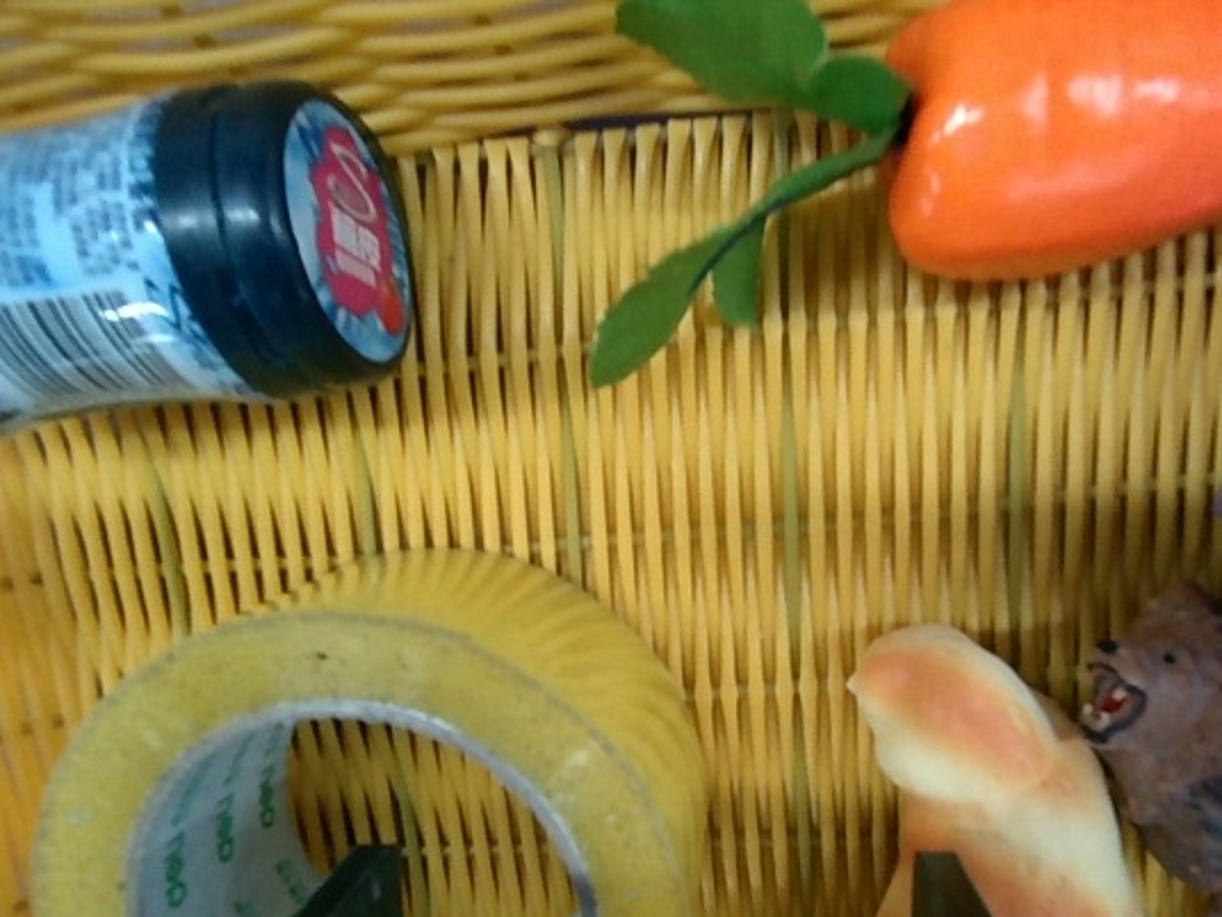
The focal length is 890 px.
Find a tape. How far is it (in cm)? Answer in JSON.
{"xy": [167, 849], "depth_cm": 15.3}
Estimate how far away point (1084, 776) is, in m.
0.16
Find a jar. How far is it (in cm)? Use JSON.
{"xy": [199, 245], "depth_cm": 12.4}
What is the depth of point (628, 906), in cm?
14.4
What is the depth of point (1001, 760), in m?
0.16
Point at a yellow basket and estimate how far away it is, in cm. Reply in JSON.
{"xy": [983, 457], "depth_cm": 17.2}
